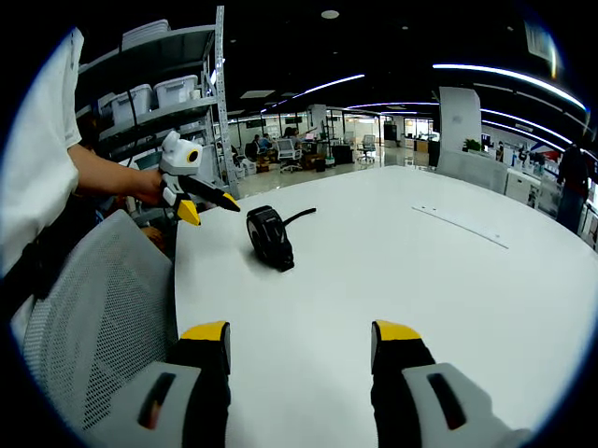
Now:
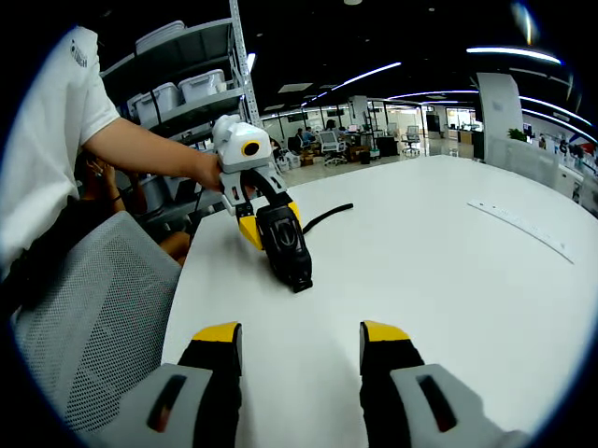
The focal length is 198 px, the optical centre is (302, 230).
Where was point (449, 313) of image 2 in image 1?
[394, 278]
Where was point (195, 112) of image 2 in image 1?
[166, 117]
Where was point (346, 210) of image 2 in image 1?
[310, 214]
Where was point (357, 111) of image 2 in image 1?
[315, 119]
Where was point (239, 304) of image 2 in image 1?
[238, 284]
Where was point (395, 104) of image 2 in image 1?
[354, 113]
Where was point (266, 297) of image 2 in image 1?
[260, 277]
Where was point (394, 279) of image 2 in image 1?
[352, 260]
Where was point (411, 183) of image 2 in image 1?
[364, 191]
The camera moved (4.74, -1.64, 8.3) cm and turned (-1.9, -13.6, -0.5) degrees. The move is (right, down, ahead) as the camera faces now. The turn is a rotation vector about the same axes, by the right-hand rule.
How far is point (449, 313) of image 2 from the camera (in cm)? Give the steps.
Match in image 1: (394, 278)
Lens distortion: too large to triangulate
Depth ≈ 14.1 cm
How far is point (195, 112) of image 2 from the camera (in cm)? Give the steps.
Match in image 1: (166, 117)
Lens distortion: too large to triangulate
Depth ≈ 84.0 cm
